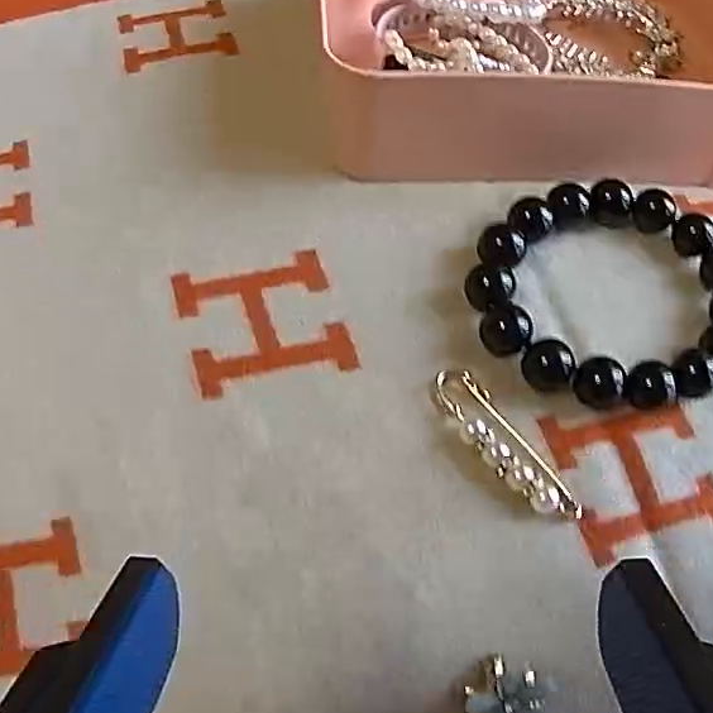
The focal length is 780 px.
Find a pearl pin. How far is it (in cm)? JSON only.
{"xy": [507, 462], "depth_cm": 20.5}
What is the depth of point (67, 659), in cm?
8.9
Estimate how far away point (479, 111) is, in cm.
23.1
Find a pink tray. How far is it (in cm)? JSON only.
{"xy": [549, 139], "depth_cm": 24.3}
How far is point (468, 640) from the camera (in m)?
0.18
